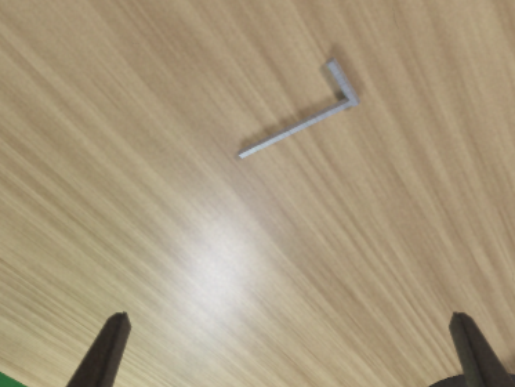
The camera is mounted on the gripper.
lateral correction for the hex key @ (x=314, y=118): right
lateral correction for point (x=409, y=129): right
